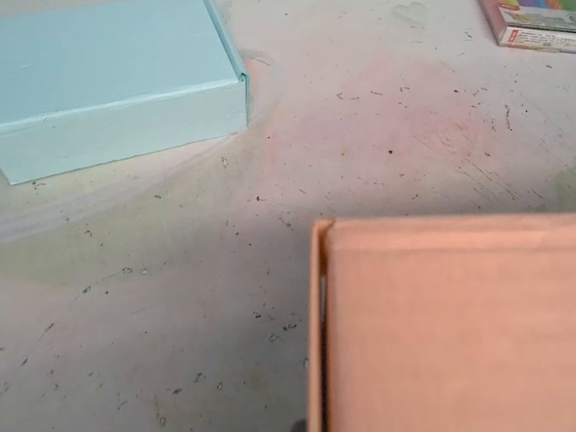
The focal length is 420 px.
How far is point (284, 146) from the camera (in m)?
0.302
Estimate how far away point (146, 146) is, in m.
0.282
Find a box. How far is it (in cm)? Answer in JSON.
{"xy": [101, 84], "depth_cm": 25.8}
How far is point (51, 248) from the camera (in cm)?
24.0
